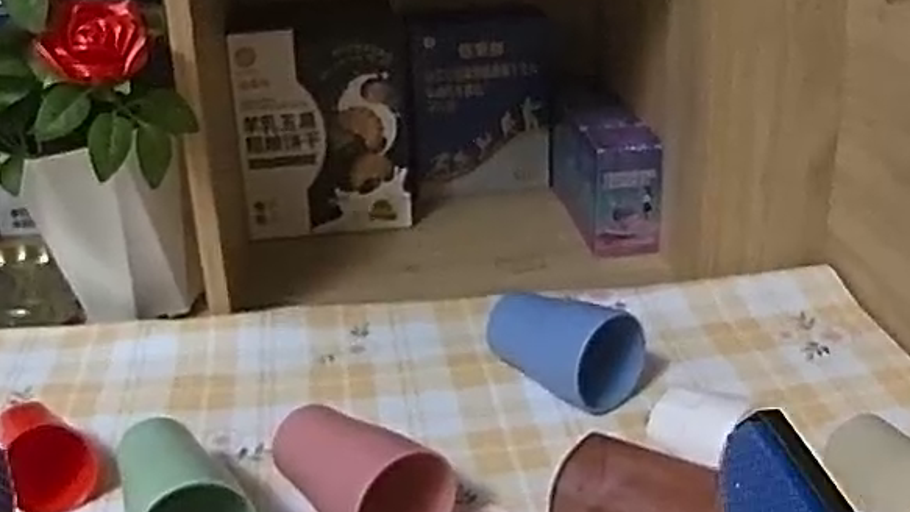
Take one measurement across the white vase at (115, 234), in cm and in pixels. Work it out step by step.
True size: about 12.8 cm
Endpoints: (44, 242), (187, 226)
Size in the image = sqrt((187 - 44)^2 + (242 - 226)^2) = 144 px
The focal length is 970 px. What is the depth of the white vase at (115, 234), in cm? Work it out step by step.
Distance = focal length * true size / size in the image = 970 * 12.8 / 144 = 86.2 cm
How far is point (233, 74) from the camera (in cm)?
94.4
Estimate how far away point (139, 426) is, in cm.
57.9
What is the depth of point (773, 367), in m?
0.678
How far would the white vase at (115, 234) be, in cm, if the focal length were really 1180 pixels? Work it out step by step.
Distance = focal length * true size / size in the image = 1180 * 12.8 / 144 = 104.9 cm
